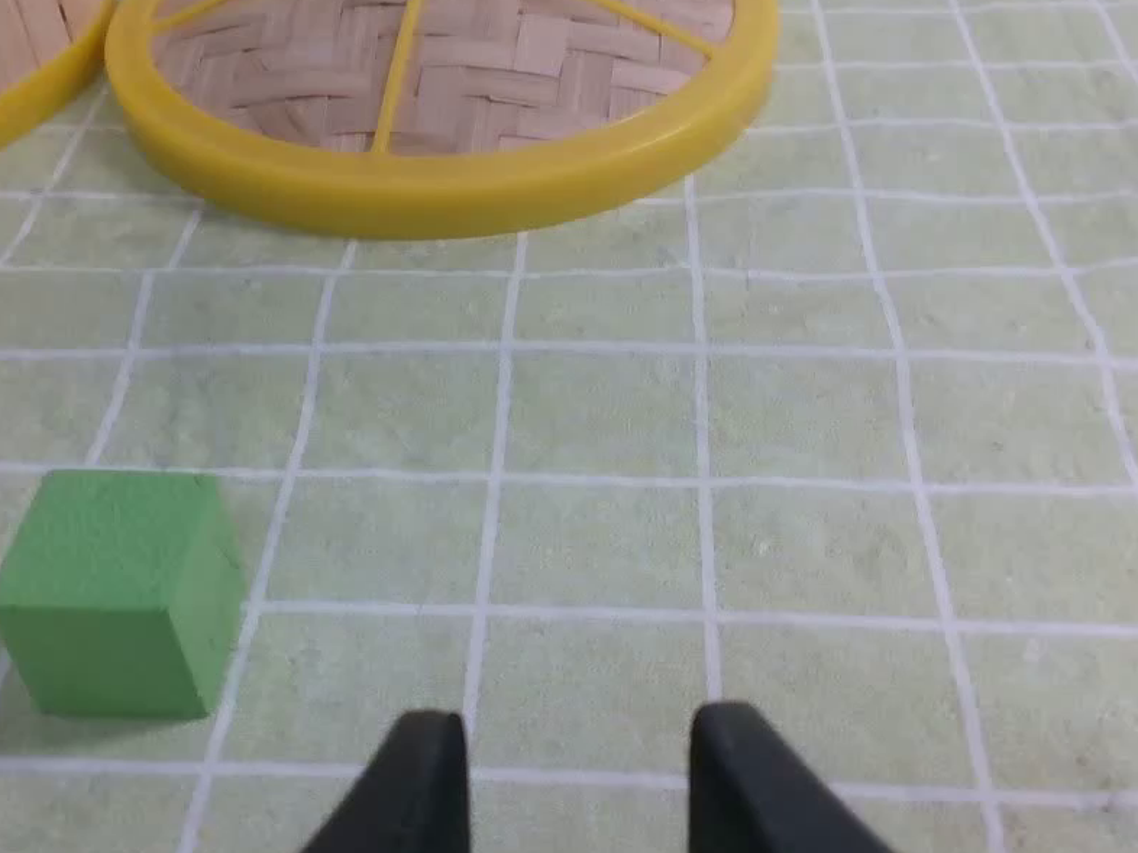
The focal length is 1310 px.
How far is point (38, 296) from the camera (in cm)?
36.5
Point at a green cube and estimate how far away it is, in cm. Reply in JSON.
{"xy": [117, 588], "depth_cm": 24.1}
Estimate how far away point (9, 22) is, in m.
0.413
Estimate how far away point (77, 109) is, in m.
0.439
